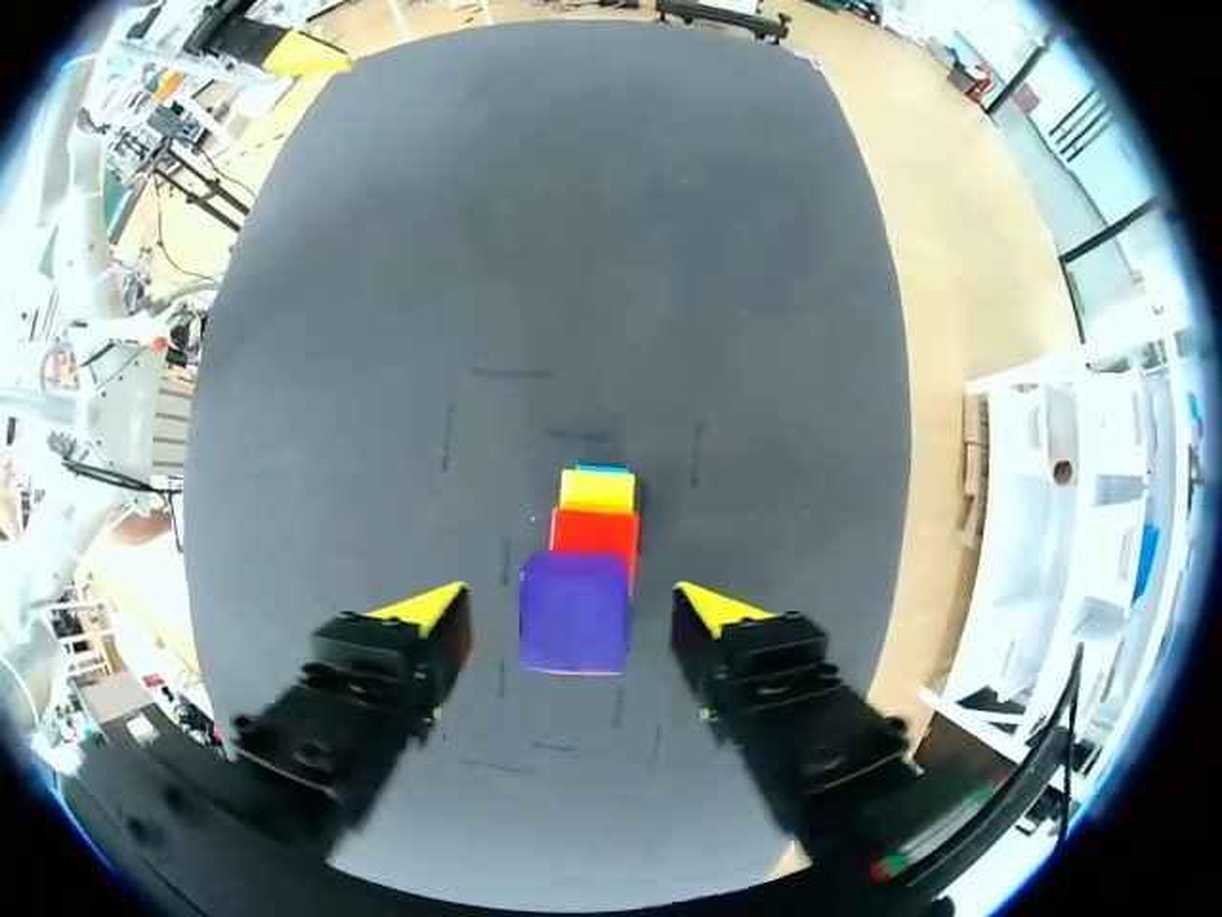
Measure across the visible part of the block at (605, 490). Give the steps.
True span ≈ 3.0 cm
Edge pixels: (563, 488), (635, 493)
Apparent span = √((635 - 563)² + (493 - 488)²) = 72 px
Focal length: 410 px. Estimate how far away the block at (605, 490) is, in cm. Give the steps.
Distance = focal length · true span / apparent span = 410 · 3.0 / 72 = 17.1 cm
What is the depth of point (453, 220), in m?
0.273
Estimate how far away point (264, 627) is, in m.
0.256
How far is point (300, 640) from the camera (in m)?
0.254
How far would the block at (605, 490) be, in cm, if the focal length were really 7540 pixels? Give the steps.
Distance = focal length · true span / apparent span = 7540 · 3.0 / 72 = 314.2 cm
